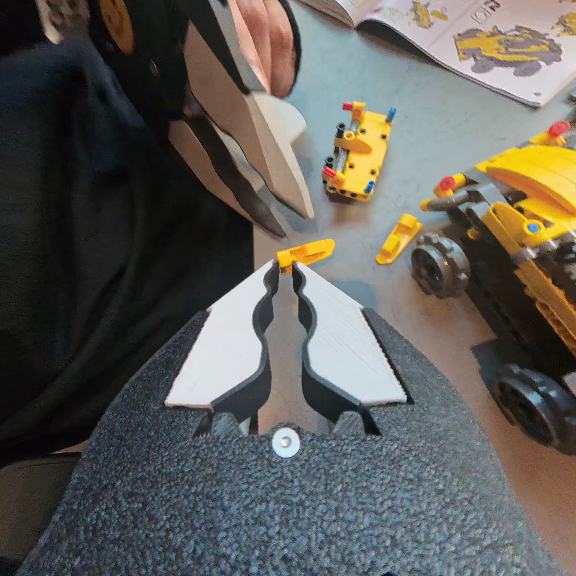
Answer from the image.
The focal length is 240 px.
Say the depth of point (160, 176). Tell me briefly. The estimated depth of point (160, 176) from the camera is 197 millimeters.
Am I right that point (157, 171) is closer to the camera than point (492, 209), or not? no
I need to know if point (118, 298) is closer than 70 millimeters to the camera. no
distance from camera to point (531, 315)? Tell me briefly. Relative to the camera, point (531, 315) sits at a depth of 121 millimeters.
Tell me the distance from the viewpoint to point (264, 409). Tell me briefly. From where the picture was taken, point (264, 409) is about 166 millimeters away.
What's the 3D distance point (160, 176) to point (544, 217)? Tell me briefly. A string stretched from point (160, 176) to point (544, 217) would measure 246 millimeters.
